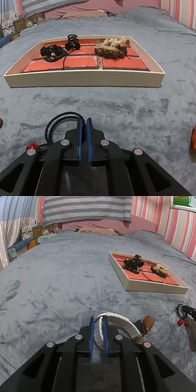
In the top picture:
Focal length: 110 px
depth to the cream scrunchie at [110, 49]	24.5 cm
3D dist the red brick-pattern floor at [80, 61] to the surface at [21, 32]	192.5 cm
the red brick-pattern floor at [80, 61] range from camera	25.4 cm
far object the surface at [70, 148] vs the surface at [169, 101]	the surface at [169, 101]
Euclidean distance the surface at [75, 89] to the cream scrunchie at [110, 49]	14.0 cm
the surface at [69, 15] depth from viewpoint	119.0 cm
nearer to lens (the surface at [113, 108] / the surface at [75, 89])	the surface at [113, 108]
